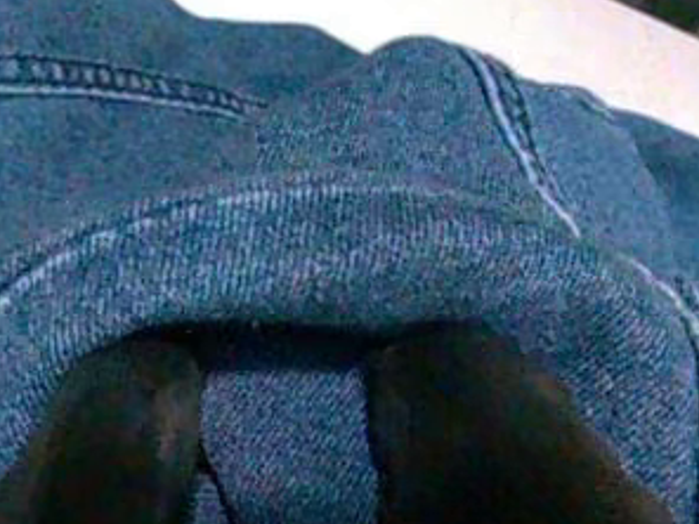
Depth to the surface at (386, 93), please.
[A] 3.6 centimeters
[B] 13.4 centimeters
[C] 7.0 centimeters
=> B
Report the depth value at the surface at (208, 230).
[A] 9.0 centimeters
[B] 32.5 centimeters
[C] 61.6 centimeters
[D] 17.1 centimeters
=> A
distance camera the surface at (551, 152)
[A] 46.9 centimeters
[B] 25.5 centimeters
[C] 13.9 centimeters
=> C
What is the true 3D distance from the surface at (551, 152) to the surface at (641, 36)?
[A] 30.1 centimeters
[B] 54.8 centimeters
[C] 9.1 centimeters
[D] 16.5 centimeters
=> A
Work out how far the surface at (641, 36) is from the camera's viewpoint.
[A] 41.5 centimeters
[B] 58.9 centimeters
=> A
